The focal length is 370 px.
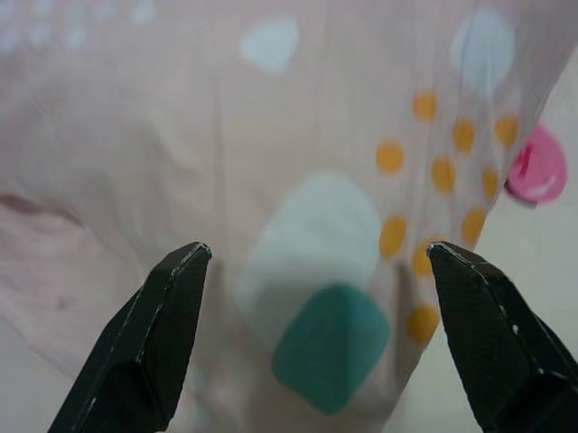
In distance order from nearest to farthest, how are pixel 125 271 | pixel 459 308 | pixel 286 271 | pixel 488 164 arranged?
pixel 459 308 < pixel 286 271 < pixel 488 164 < pixel 125 271

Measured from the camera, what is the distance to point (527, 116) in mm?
185

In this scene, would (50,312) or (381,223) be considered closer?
(381,223)

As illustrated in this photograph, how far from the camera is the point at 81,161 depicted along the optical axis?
0.596 ft

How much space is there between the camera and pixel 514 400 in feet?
0.226

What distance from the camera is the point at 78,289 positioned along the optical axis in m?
0.255

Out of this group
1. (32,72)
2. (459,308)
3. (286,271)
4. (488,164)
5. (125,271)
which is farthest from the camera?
(125,271)

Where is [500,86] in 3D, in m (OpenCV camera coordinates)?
(0.095, -0.062, 0.168)

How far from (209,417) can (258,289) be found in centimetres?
7.3

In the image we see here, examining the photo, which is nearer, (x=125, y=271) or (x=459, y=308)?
(x=459, y=308)

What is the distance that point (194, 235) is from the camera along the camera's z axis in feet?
0.500

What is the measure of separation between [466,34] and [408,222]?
0.090m

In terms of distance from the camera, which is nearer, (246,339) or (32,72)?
(246,339)

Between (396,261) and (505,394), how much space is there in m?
0.076

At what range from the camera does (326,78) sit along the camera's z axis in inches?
5.82

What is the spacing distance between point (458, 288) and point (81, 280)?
25.1 centimetres

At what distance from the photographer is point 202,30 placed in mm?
157

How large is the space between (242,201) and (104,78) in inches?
3.58

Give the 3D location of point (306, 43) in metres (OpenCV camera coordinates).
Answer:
(0.006, -0.073, 0.151)

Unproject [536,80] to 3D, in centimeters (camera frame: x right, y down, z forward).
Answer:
(12.5, -7.3, 18.9)

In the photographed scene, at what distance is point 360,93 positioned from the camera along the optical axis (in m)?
0.147

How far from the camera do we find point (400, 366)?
0.508 ft

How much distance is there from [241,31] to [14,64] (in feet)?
0.450
